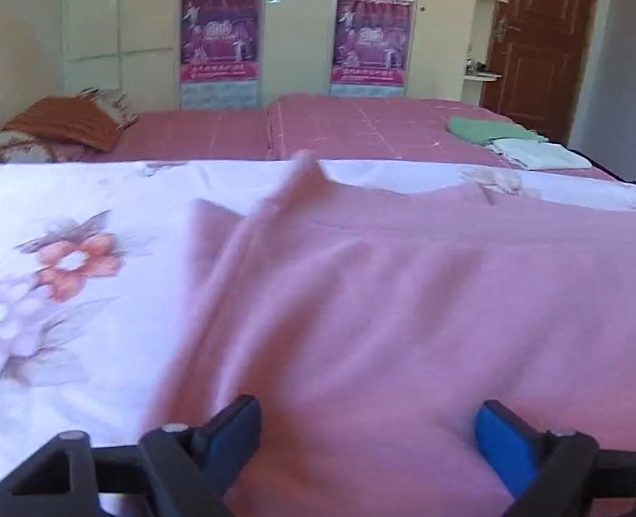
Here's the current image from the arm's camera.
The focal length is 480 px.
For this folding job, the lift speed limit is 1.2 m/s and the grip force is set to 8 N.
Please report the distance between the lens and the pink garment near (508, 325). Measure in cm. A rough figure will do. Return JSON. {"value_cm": 18}
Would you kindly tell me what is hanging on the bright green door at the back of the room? The door at the back is brown rather than bright green, and nothing can be seen hanging on it.
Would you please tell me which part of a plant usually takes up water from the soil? The roots usually take up water from the soil.
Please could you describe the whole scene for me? A two-jawed gripper with blue pads is in front of a pink piece of fabric lying on a white sheet with a flower print. Behind it are a pink-covered surface with a brownish-orange cushion on the left and green and white folded cloths on the right. Two purple and pink posters hang on the pale back wall, and a brown door is at the upper right.
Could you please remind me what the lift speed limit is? 1.2 m/s
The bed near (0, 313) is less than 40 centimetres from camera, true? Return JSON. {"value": true}
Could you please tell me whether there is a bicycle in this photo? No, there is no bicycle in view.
